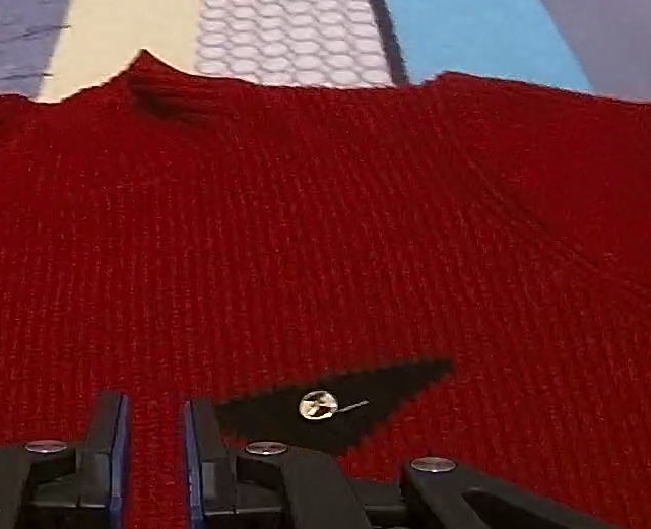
- Quick one: depth of the red knitted sweater near (166, 245), in cm? Just the number.
= 29.1
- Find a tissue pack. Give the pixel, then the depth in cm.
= tissue pack not found
- Depth to the point at (354, 160), please. Give it in cm. Just the number.
= 31.7
- How far does the point at (595, 221) lie from the point of view of this shot, in cm? Just the number.
= 28.5
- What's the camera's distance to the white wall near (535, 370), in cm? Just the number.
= no white wall in view
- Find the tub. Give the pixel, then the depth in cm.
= tub not found
